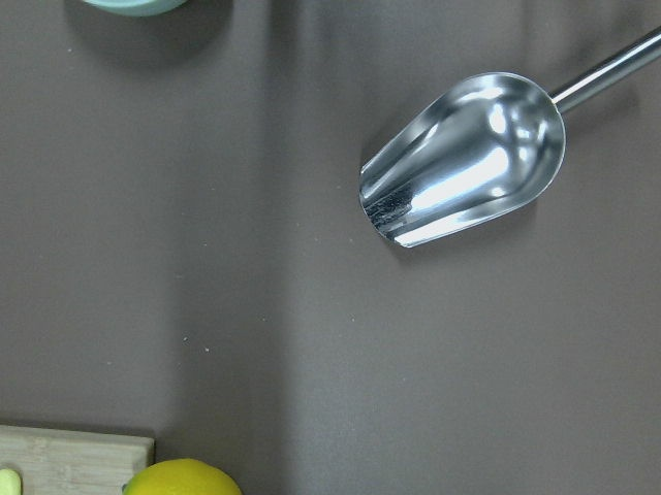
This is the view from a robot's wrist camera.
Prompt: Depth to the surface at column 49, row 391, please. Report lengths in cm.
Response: About 37.8 centimeters.

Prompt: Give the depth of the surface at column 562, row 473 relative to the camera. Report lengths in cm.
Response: About 36.6 centimeters from the camera.

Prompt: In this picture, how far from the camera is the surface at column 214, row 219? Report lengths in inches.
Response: 14.7 inches or so.

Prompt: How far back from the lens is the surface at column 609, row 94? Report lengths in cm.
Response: 36.1 centimeters.

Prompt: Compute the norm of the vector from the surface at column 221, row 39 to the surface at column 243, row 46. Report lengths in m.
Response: Estimated: 0.018 meters.

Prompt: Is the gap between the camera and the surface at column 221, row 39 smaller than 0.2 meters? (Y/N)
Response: N

